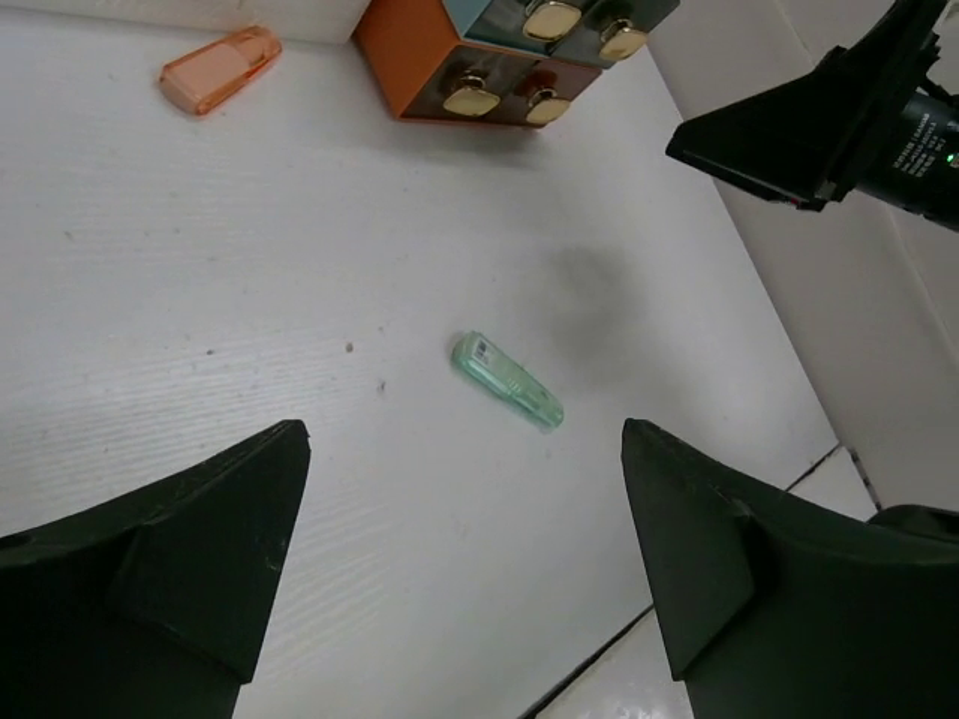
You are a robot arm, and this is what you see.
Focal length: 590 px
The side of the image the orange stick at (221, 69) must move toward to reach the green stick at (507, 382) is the right.
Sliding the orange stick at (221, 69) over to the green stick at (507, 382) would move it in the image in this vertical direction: down.
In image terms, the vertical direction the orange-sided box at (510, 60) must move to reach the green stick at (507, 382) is down.
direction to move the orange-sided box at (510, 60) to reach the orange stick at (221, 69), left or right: left
